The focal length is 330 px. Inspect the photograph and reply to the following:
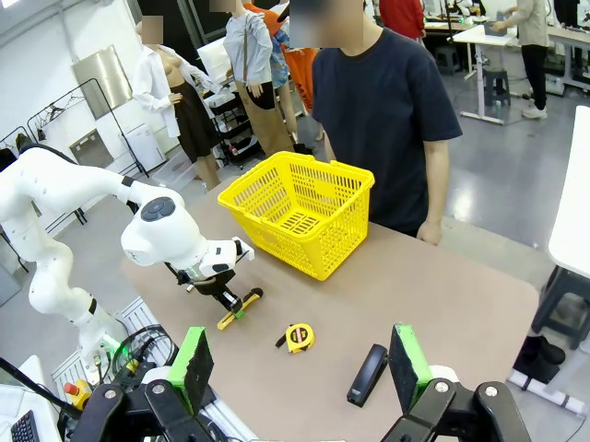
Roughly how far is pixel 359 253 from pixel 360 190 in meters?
0.190

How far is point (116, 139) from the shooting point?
3.936 m

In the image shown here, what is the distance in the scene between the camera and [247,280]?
34.69 inches

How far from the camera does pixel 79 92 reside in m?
3.317

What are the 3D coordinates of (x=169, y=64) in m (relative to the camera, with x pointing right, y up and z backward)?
(-0.924, 1.208, -2.131)

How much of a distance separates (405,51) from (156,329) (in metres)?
1.101

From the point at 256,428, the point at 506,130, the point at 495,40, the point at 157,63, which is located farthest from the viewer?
the point at 506,130

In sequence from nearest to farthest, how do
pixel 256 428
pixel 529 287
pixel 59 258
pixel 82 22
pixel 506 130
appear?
pixel 256 428
pixel 529 287
pixel 59 258
pixel 506 130
pixel 82 22

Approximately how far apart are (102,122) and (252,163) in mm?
2206

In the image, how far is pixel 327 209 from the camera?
0.943 m

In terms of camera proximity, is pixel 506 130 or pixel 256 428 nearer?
pixel 256 428

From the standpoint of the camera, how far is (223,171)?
11.311 feet

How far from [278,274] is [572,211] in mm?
875

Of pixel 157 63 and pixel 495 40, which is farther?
pixel 495 40

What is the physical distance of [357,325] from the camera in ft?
2.257

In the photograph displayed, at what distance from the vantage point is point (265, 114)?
7.418 ft

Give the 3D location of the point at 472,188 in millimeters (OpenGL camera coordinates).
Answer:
(1335, 309, -2264)

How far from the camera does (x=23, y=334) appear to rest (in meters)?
2.341

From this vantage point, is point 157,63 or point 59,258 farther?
point 157,63

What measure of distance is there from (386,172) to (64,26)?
14.184ft

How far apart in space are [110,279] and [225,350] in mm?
2370

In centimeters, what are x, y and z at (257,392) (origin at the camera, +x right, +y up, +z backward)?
(-7.7, -33.5, -62.7)

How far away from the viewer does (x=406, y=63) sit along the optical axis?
71.1 cm
